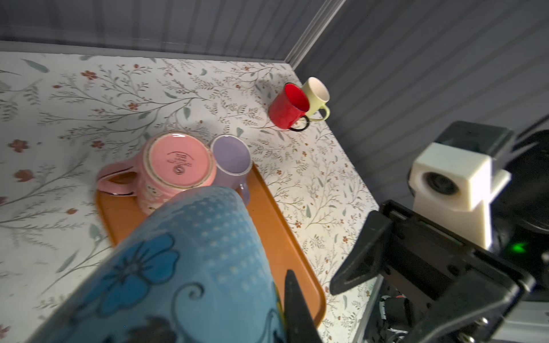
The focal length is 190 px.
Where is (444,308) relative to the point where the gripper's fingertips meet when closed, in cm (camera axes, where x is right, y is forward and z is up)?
(10.6, 2.5, -2.8)

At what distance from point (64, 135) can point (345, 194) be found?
2.062ft

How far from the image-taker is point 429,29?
50.1 centimetres

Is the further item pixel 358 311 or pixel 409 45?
pixel 409 45

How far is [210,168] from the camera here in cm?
24.8

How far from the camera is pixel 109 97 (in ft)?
1.08

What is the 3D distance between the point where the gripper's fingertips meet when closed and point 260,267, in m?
0.03

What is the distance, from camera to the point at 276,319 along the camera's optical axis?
0.06 meters

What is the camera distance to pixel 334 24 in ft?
2.12

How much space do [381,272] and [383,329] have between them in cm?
37.8

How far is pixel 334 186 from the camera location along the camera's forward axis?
591 mm

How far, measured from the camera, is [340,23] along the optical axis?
63.3cm

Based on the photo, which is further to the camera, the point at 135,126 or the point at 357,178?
the point at 357,178

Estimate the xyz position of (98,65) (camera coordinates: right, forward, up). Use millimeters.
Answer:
(-311, 340, 175)

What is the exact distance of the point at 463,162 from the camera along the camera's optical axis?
4.37 inches

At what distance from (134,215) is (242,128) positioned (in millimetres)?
281

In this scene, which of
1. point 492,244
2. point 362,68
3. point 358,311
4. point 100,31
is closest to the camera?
point 492,244

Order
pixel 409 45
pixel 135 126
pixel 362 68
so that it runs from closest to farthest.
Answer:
pixel 135 126 < pixel 409 45 < pixel 362 68

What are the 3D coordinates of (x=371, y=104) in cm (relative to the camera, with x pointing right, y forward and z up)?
(32.4, 64.5, 21.1)

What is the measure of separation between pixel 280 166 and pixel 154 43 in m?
0.39

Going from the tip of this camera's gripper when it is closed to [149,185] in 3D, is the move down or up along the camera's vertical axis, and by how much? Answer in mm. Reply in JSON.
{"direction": "up", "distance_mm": 37}

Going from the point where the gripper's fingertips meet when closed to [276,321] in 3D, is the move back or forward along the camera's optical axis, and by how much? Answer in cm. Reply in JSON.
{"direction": "back", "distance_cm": 3.3}

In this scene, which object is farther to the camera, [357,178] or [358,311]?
[357,178]

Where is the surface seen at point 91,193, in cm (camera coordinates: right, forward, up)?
(-25.4, 26.6, -2.8)

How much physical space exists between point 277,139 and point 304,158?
0.10m

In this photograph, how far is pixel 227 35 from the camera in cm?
51.8

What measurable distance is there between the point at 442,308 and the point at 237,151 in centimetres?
28.9
